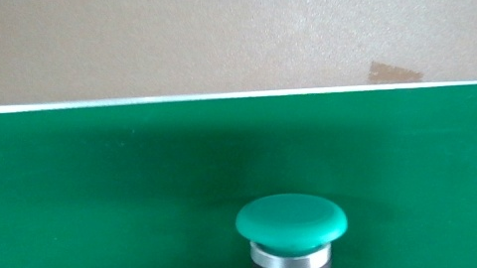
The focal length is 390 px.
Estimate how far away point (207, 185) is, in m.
0.146
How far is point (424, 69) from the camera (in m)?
0.211
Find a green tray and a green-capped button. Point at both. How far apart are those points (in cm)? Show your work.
Green tray: at (468, 189), depth ~ 14.8 cm
Green-capped button: at (291, 224), depth ~ 13.6 cm
Gap across the image ~ 7.0 cm
Depth gap = 14.8 - 13.6 = 1.2 cm
Straight-line distance = sqrt(gap across the image**2 + depth gap**2) = sqrt(7.0**2 + 1.2**2) = 7.1 cm
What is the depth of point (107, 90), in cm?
21.2
